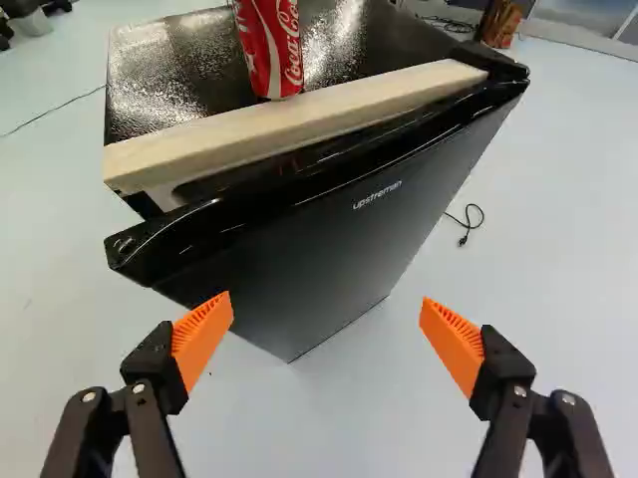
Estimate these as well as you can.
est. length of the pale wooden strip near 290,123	43 cm
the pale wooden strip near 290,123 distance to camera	24 cm
